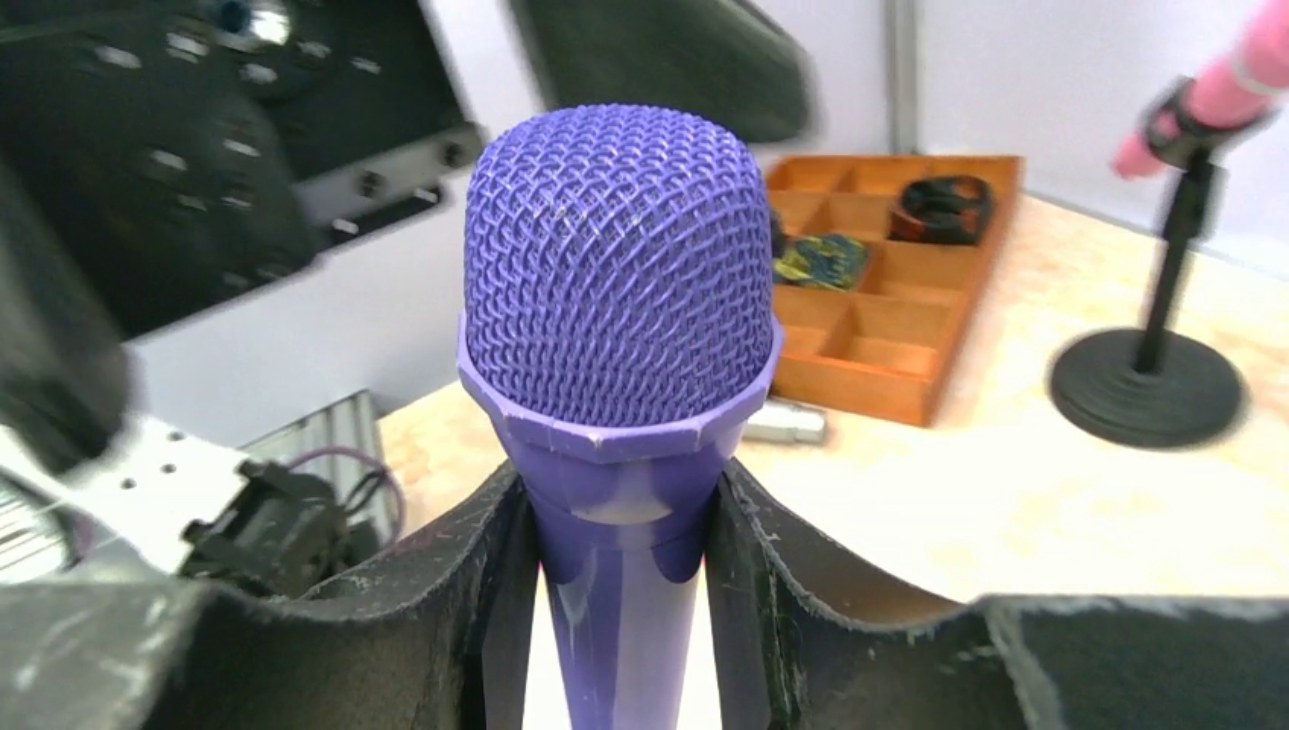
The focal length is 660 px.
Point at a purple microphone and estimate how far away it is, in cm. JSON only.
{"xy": [623, 335], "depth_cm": 7.7}
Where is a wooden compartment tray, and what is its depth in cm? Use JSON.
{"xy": [874, 335], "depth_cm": 57.0}
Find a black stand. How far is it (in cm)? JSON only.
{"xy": [1143, 387], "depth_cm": 44.3}
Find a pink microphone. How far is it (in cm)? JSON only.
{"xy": [1228, 98], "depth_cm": 31.2}
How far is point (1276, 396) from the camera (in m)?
0.433
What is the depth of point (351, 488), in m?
0.592
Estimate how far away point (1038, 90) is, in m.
0.655
